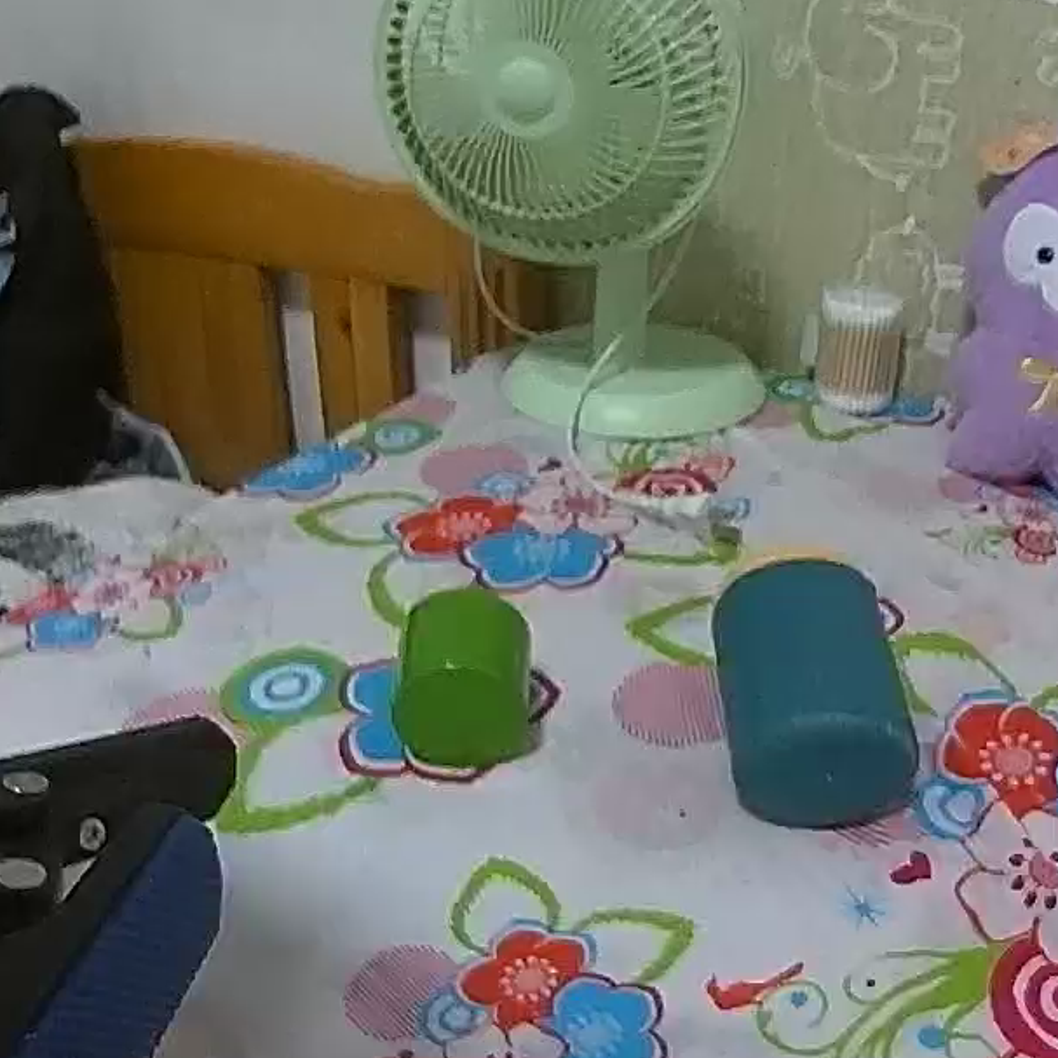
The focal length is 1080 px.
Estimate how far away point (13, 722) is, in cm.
38.6
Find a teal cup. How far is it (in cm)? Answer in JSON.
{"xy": [807, 703], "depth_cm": 34.9}
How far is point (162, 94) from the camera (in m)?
0.959
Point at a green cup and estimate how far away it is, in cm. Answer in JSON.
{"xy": [459, 677], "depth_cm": 36.7}
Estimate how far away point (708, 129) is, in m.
0.542
